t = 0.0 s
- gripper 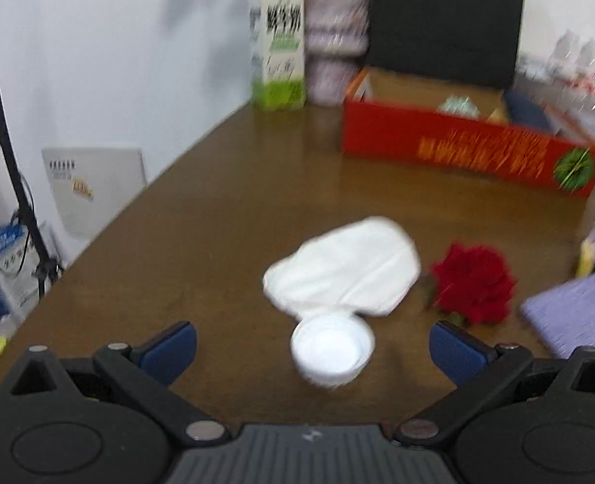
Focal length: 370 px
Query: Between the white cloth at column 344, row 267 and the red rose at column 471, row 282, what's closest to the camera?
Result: the red rose
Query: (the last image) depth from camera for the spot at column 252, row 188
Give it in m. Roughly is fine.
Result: 0.35 m
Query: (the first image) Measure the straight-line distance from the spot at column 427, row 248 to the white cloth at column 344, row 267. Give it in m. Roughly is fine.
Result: 0.08 m
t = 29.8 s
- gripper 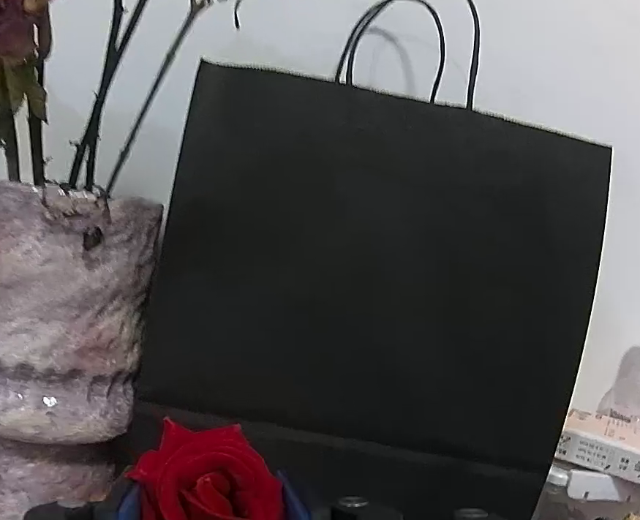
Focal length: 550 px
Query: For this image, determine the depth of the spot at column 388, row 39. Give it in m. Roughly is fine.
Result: 0.41 m
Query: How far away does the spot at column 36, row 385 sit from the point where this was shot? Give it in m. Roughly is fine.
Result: 0.27 m
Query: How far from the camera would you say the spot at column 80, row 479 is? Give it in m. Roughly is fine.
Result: 0.29 m
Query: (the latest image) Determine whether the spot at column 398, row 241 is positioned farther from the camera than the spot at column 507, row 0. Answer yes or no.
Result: no
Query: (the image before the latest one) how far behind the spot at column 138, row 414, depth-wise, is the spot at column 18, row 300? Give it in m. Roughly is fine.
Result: 0.94 m
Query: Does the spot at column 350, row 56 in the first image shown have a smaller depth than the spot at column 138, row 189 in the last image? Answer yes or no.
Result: no
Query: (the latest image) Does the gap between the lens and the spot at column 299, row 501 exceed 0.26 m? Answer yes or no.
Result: no
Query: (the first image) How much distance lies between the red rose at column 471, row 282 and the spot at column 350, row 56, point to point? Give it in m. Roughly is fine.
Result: 0.49 m
